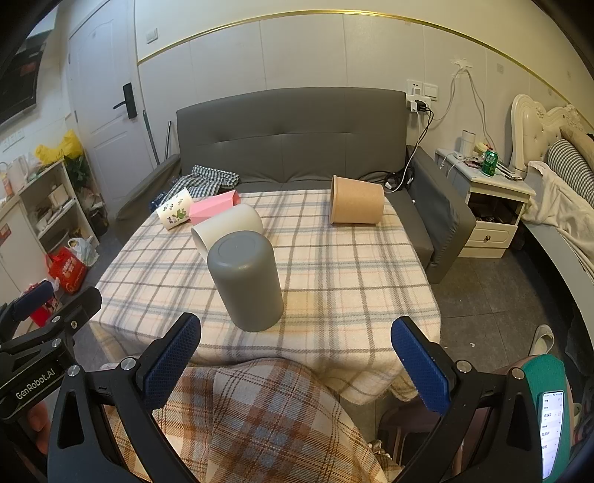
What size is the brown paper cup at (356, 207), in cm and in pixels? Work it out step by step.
Physical size: about 7.6 cm
Opposite edges: (355, 224), (358, 180)
Size in pixels = sqrt((358 - 355)^2 + (224 - 180)^2) = 44 px
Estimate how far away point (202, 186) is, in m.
0.928
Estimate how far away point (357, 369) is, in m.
0.229
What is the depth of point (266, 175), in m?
1.059
